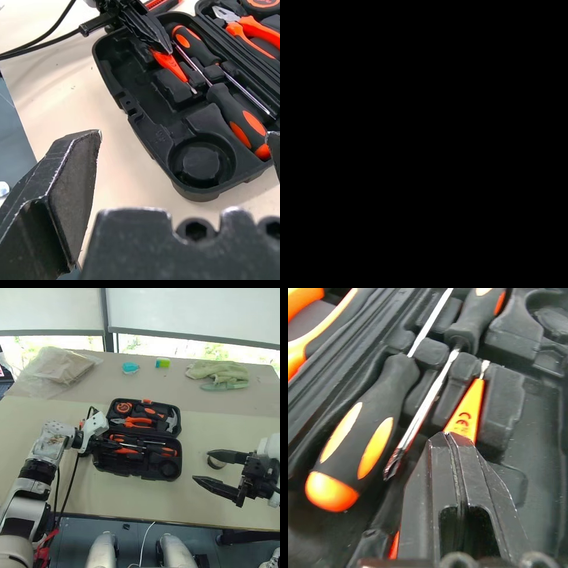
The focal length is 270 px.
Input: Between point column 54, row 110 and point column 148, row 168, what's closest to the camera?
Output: point column 148, row 168
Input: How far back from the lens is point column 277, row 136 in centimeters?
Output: 9.3 cm
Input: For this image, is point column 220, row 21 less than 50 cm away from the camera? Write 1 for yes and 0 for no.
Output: 1
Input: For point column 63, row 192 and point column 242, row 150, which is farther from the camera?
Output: point column 242, row 150
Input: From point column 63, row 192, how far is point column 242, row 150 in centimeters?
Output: 19.0 cm
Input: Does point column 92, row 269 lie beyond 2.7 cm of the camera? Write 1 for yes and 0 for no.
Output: 1
